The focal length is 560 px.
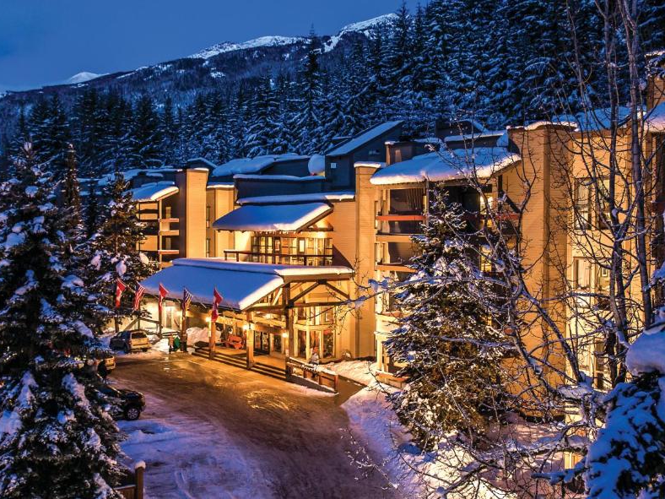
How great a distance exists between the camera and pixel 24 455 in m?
11.7

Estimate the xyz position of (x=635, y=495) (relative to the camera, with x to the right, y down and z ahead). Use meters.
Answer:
(2.16, 1.76, 4.13)

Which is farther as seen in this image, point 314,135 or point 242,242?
point 314,135

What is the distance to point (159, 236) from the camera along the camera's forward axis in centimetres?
4654

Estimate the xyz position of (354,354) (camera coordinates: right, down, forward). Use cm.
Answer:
(133, 632, 3392)

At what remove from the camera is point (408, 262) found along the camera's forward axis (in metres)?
29.5

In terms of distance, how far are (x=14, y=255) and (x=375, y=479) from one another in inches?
514

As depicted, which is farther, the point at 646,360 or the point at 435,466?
the point at 435,466

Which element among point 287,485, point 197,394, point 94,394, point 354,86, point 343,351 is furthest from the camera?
point 354,86

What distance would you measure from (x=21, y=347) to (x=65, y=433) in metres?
2.27

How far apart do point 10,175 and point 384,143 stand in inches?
1048

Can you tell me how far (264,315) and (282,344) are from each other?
2127 mm

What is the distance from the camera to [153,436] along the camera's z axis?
21413 mm

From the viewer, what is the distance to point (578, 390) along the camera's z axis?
6532 mm

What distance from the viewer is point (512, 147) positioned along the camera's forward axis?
2492cm

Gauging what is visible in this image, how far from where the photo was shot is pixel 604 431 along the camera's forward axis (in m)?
4.32

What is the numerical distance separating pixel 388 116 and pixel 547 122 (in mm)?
39177

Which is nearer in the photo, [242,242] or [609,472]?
[609,472]

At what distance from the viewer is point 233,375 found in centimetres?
3140

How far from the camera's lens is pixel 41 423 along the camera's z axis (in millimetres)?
12144

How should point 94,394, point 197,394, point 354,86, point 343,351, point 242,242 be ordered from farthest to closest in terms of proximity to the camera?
point 354,86 → point 242,242 → point 343,351 → point 197,394 → point 94,394

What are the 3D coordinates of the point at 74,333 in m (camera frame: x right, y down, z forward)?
(-6.14, 1.99, 12.99)

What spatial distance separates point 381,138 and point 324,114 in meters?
29.0
